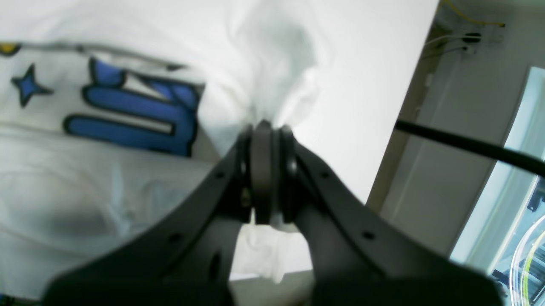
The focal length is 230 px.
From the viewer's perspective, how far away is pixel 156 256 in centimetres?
5.2

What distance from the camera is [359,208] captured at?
0.227 feet

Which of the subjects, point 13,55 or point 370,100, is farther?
point 370,100

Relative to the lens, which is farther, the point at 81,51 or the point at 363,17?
the point at 363,17

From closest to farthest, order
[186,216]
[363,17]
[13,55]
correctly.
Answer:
[186,216]
[13,55]
[363,17]

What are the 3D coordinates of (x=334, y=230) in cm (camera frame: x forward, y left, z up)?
(6.5, -1.7, -2.2)

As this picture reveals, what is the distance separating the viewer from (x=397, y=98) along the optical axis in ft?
0.943

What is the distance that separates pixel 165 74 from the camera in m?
0.166

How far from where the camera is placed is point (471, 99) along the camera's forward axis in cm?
109.7

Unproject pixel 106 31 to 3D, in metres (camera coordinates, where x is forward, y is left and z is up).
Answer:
(0.149, 0.108, 0.079)

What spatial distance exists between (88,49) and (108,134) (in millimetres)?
56

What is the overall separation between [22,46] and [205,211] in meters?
0.173

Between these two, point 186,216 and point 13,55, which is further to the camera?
point 13,55

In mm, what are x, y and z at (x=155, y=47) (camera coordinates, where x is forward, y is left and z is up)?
(160, 81, 73)

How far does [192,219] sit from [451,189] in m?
1.279

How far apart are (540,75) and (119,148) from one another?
1.495 meters

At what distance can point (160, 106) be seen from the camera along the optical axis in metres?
0.170

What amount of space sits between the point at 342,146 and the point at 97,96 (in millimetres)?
236

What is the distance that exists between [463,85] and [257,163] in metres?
1.442

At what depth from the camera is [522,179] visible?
100.5 cm

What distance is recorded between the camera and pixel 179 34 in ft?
0.542

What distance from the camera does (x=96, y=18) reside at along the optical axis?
0.486ft

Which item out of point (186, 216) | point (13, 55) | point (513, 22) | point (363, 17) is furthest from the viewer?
point (513, 22)
